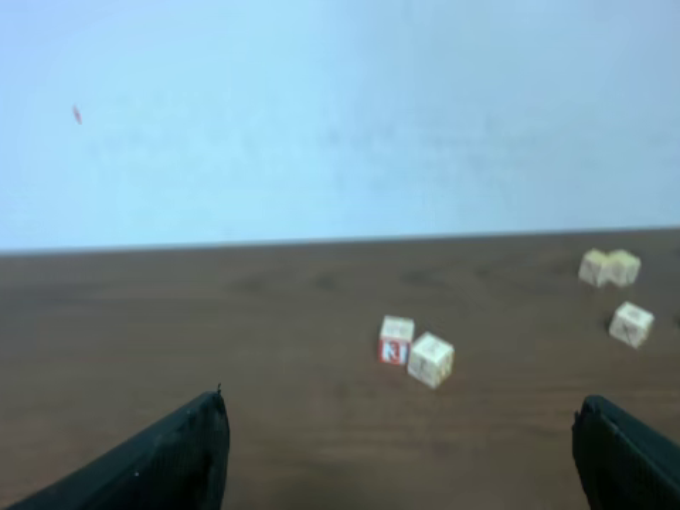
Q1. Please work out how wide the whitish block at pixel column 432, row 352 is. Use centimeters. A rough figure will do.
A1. 5

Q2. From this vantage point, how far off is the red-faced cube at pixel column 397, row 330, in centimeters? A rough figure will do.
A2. 43

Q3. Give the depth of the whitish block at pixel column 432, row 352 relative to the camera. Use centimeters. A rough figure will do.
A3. 41

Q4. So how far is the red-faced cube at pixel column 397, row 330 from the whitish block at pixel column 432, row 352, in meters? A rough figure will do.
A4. 0.04

